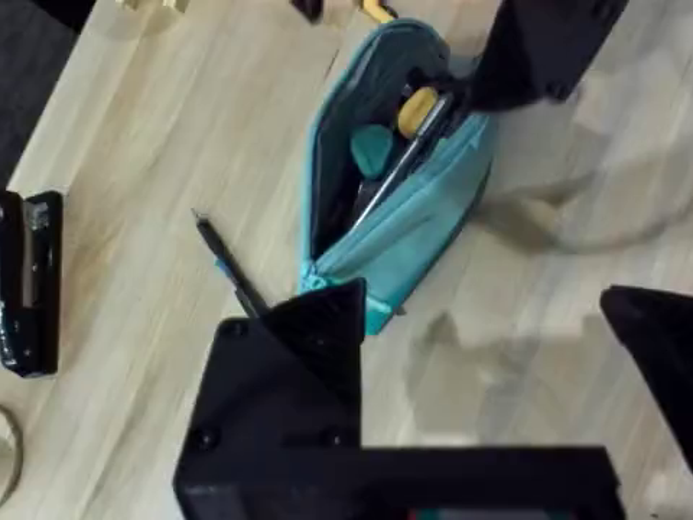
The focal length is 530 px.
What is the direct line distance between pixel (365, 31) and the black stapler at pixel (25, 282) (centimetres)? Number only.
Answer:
39.5
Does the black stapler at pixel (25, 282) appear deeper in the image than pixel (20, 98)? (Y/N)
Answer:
N
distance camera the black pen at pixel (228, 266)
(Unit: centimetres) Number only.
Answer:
45.9
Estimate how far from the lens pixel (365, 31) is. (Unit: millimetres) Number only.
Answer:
471
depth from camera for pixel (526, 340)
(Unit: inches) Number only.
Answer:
14.5
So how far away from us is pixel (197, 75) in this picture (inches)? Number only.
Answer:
20.9
